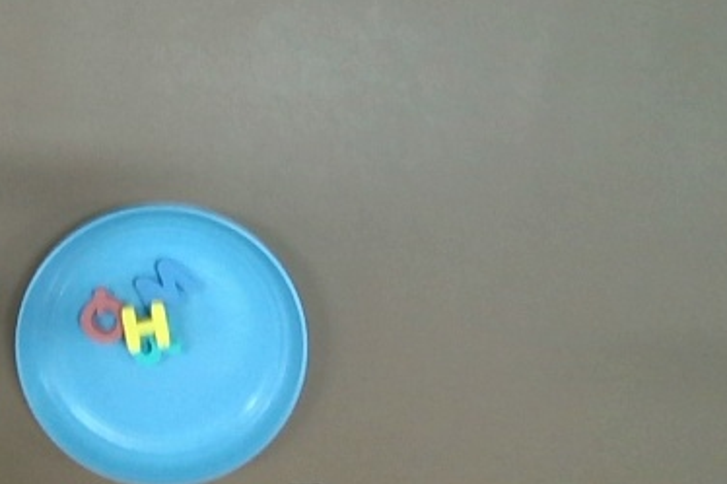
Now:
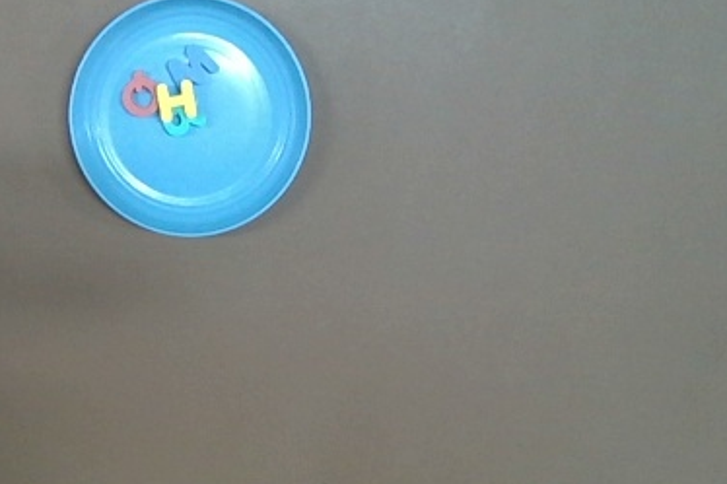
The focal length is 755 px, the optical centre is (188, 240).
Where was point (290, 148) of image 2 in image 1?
[285, 381]
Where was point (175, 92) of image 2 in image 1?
[144, 316]
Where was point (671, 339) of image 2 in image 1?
out of view
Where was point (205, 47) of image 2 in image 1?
[180, 262]
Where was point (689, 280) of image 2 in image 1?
out of view
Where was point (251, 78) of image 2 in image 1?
[236, 298]
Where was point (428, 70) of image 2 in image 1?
[446, 284]
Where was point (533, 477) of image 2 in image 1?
out of view
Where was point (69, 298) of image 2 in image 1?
out of view
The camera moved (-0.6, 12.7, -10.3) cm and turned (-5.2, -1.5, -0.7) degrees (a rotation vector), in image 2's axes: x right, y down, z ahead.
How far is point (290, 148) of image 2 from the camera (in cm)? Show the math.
Match in image 1: (285, 381)
Lens distortion: small
Corrected for the turn = (285, 381) rotated by (5.2, 1.5, 0.7) degrees = (303, 313)
Parallax in y = 313 - 148 = 165 px
Pixels from centre = 313 - 240 = 73 px
Depth = (focal length * move down - pixels from centre * move ahead) / parallax = (755 * 12.7 - 73 * (-10.3)) / 165 = (9588.5 - (-751.9)) / 165 = 10340.4 / 165 = 62.7 cm
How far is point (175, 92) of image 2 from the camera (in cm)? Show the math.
Match in image 1: (144, 316)
Lens distortion: small
Corrected for the turn = (144, 316) rotated by (5.2, 1.5, 0.7) degrees = (163, 247)
Parallax in y = 247 - 92 = 155 px
Pixels from centre = 247 - 240 = 7 px
Depth = (focal length * move down - pixels from centre * move ahead) / parallax = (755 * 12.7 - 7 * (-10.3)) / 155 = (9588.5 - (-72.1)) / 155 = 9660.6 / 155 = 62.3 cm
